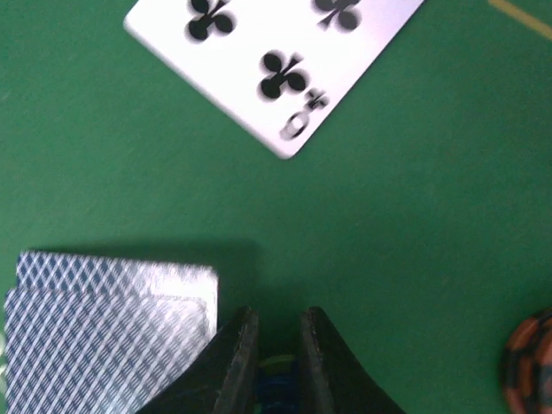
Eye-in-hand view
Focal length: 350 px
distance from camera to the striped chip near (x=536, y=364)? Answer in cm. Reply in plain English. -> In camera coordinates, the striped chip near (x=536, y=364) has a depth of 8.9 cm.
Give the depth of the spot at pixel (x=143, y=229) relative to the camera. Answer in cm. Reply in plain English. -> Looking through the camera, the spot at pixel (x=143, y=229) is about 9.9 cm away.
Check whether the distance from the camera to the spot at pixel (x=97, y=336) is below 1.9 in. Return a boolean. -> false
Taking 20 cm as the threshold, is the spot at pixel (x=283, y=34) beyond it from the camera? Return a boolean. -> false
